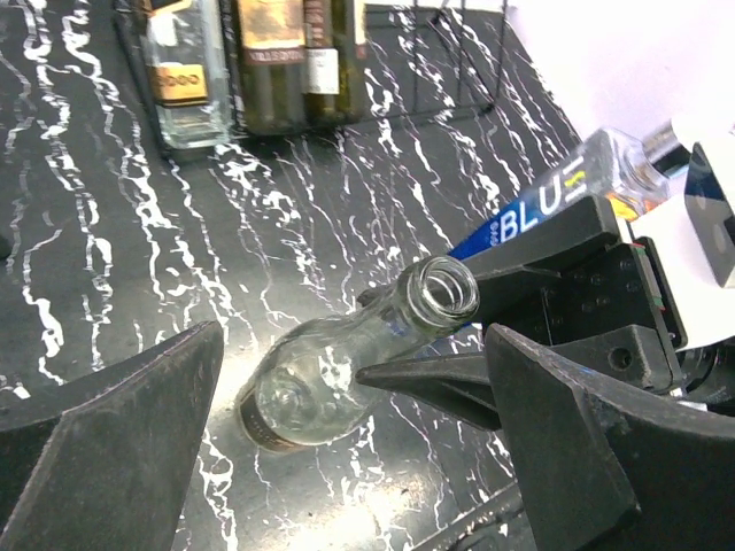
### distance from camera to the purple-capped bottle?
I can't tell, because I don't see any purple-capped bottle.

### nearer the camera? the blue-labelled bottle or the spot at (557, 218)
the spot at (557, 218)

